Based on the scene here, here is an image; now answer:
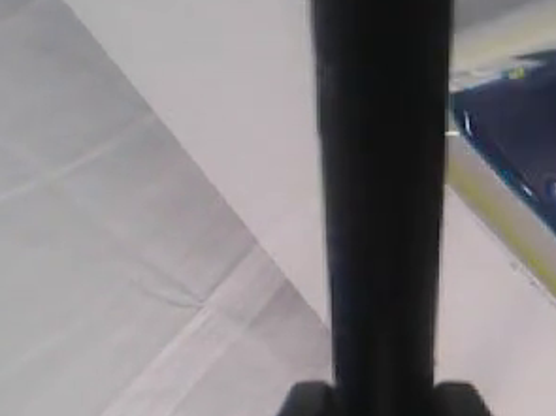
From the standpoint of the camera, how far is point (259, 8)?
0.936ft

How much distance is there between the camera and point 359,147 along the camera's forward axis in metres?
0.080

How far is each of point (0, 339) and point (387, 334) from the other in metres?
0.603

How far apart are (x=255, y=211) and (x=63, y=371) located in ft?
0.705

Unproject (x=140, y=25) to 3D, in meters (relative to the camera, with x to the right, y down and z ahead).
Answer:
(-0.062, -0.083, 0.431)

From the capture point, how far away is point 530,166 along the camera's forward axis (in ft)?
0.706

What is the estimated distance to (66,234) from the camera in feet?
2.149

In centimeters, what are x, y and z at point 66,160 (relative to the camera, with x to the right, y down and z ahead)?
(-13.8, -3.1, 63.1)

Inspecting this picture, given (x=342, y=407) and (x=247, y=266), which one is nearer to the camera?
(x=342, y=407)

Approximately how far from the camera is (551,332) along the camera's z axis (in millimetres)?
314

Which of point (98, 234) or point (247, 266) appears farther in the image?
point (247, 266)

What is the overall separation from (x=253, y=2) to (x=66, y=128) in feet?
1.184

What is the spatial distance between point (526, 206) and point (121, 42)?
1.055 feet

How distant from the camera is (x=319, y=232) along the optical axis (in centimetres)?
48.4

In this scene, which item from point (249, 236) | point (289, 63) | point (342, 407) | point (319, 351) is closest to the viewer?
point (342, 407)

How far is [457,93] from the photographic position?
0.698 ft

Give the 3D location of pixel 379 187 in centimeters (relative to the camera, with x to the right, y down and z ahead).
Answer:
(0.9, -0.2, 8.2)

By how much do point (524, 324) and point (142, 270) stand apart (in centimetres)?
42.3

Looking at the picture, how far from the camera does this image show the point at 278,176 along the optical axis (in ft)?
1.485

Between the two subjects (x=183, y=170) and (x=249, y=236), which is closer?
(x=183, y=170)

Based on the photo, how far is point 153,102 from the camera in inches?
22.56

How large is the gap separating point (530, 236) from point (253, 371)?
629 mm

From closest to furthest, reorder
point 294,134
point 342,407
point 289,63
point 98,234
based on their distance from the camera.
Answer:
point 342,407 < point 289,63 < point 294,134 < point 98,234
